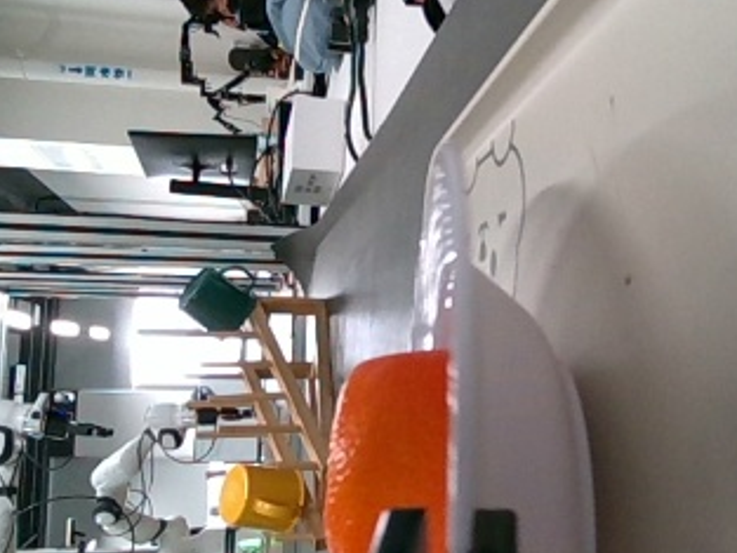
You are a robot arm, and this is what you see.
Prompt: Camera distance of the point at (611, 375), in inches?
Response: Approximately 8.7 inches.

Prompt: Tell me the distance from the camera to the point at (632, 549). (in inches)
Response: Depth: 8.1 inches.

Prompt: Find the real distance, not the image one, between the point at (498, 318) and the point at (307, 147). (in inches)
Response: About 37.6 inches apart.

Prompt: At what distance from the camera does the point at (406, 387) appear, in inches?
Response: Roughly 9.1 inches from the viewpoint.

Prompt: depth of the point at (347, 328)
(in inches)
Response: Approximately 35.3 inches.

